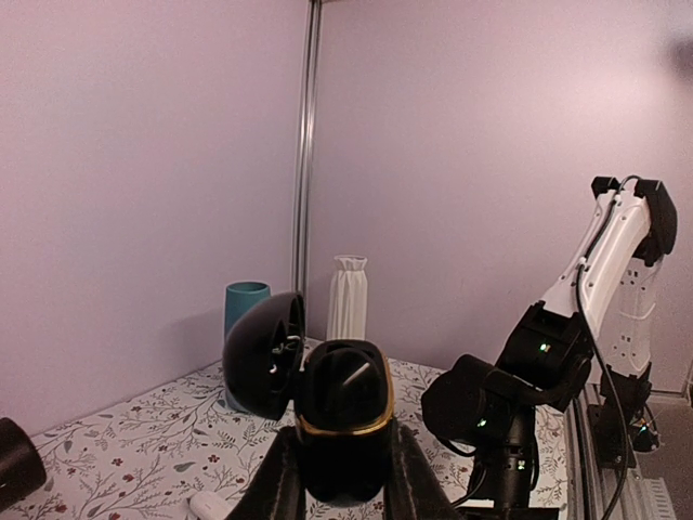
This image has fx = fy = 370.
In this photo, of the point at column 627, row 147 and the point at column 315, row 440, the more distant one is the point at column 627, row 147.
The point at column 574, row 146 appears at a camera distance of 25.6 in.
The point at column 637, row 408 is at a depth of 16.6 in.
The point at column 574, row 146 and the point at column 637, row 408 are 20.6 in apart.
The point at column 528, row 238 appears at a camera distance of 28.3 in.
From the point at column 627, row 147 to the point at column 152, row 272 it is 38.0 in.
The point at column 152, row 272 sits 23.5 in from the camera.
